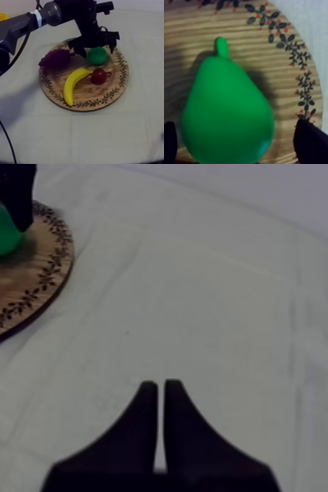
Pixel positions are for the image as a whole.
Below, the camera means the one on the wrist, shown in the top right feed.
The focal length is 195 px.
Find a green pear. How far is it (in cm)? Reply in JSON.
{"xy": [225, 122], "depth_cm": 12.6}
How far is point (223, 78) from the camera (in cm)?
13.5
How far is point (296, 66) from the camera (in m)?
0.186
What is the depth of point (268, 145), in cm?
13.9
